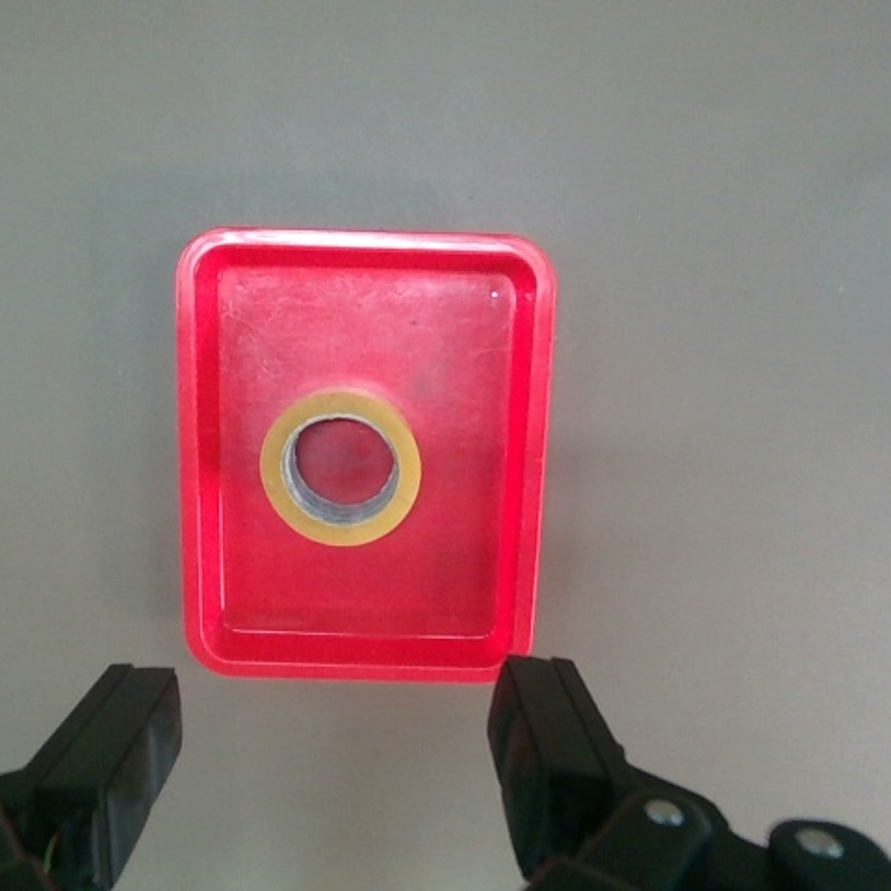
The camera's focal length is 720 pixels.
(1) If both sat the same distance from one lamp, which of the red tray at (368, 370) or the tape would cast the smaller shadow?
Solution: the tape
(2) In a smallest-to-largest lineup, would putting the tape after the red tray at (368, 370) be a mistake?
Solution: yes
